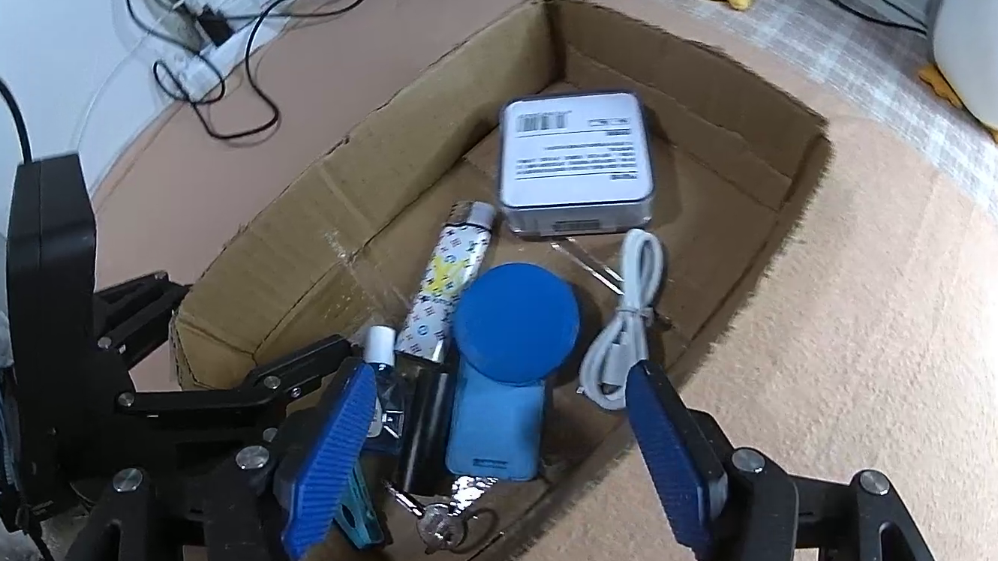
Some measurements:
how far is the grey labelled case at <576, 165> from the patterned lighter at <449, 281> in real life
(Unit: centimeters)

7.7

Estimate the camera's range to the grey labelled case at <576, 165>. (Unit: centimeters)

20.1

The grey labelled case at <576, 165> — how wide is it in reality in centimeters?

6.9

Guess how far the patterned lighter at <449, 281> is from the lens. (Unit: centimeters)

20.6

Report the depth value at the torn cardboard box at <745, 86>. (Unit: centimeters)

17.1

